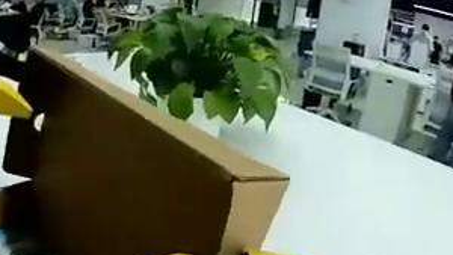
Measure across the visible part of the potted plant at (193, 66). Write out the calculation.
Real span ~ 37.0 cm
Endpoints: (109, 49), (287, 85)
Apparent span = sqrt((287 - 109)**2 + (85 - 49)**2) = 182 px
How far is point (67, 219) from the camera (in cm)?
24.2
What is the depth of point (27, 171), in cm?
31.7
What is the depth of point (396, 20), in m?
5.537
